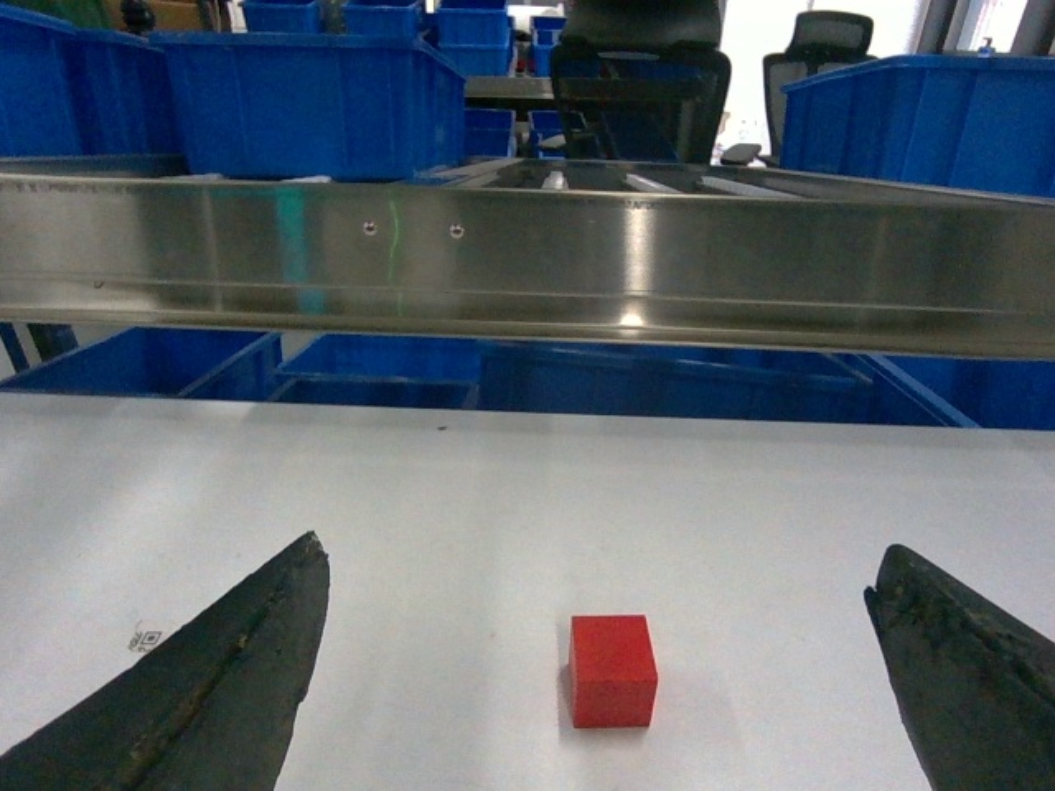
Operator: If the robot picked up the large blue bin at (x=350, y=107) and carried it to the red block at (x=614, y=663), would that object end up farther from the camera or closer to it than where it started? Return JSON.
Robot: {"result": "closer"}
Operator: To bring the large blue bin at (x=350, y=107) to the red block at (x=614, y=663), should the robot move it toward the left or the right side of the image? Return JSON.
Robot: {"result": "right"}
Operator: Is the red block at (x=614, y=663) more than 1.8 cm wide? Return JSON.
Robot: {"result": true}
